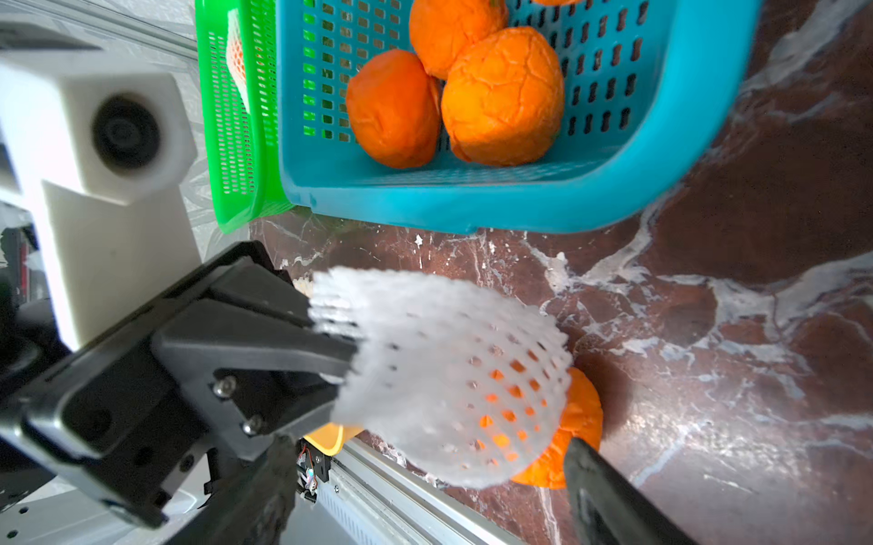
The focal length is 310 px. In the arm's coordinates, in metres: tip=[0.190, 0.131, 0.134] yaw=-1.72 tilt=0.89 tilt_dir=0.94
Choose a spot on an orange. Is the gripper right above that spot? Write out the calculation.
Orange: at (580, 425)
Spot straight below the gripper: (589, 352)
Error right in the image ~ 0.010 m (measured in the arm's xy plane; from this camera angle, the point appears left of the landing spot)
Error up in the image ~ -0.025 m
Image right, in the arm's axes = (cos(yaw), sin(yaw)) = (cos(-1.72), sin(-1.72)) = (-0.149, -0.989)
Image up, in the arm's axes = (-sin(yaw), cos(yaw)) = (0.989, -0.149)
Move = error right * image right + error up * image up = 0.010 * (-0.149, -0.989) + (-0.025) * (0.989, -0.149) = (-0.026, -0.006) m
New position = tip + move = (0.190, 0.131) + (-0.026, -0.006) = (0.164, 0.125) m
Length of the move = sqrt((-0.026)**2 + (-0.006)**2) = 0.027 m
Lined up (within 0.02 m)? 0.027 >= 0.02, so no
